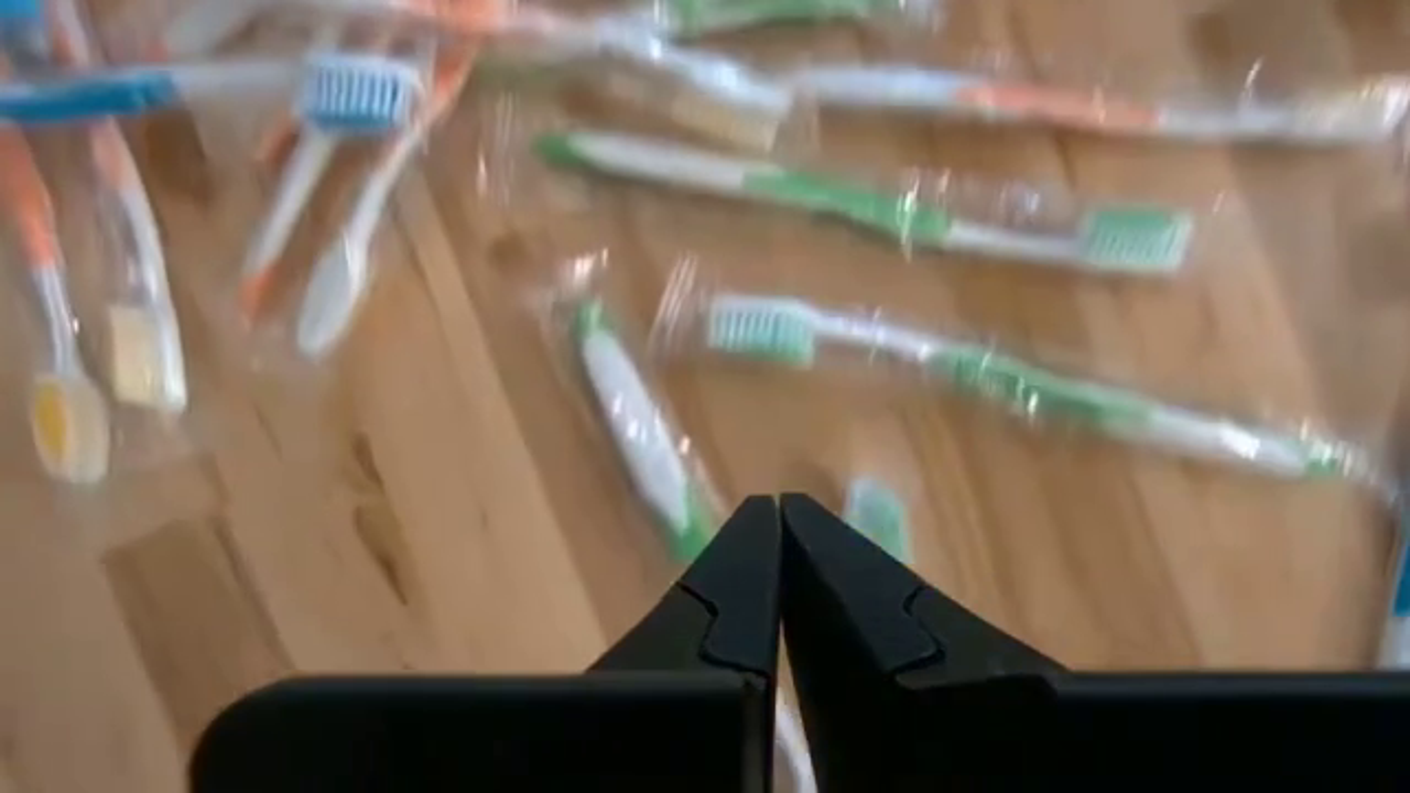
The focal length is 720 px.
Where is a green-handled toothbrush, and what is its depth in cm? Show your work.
Pixel: (1129, 241)
Edges: (549, 159), (1186, 248)
Apparent size = sqrt((1186 - 549)^2 + (248 - 159)^2) = 643 px
Physical size ≈ 18.7 cm
Depth = focal length * physical size / apparent size = 720 * 18.7 / 643 = 20.9 cm
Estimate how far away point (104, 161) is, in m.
0.201
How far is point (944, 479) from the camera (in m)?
0.208
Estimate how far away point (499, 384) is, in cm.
21.0
